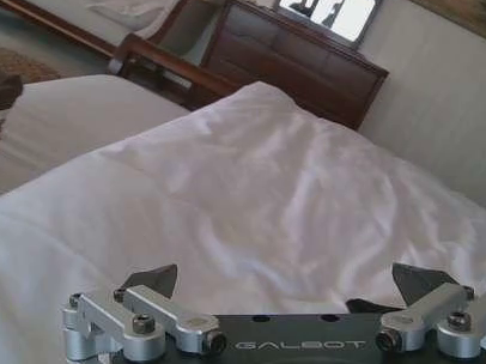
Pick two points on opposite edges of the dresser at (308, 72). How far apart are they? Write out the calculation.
Actual span ≈ 111.4 cm
Edges: (215, 29), (371, 101)
Apparent span = sqrt((371 - 215)^2 + (101 - 29)^2) = 172 px
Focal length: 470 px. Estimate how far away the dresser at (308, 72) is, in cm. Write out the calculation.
Distance = focal length * actual span / apparent span = 470 * 111.4 / 172 = 304.4 cm
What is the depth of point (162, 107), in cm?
152.0
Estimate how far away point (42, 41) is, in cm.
322.8
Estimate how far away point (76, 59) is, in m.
3.19
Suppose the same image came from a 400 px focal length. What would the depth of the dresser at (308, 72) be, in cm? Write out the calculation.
Distance = focal length * actual span / apparent span = 400 * 111.4 / 172 = 259.1 cm
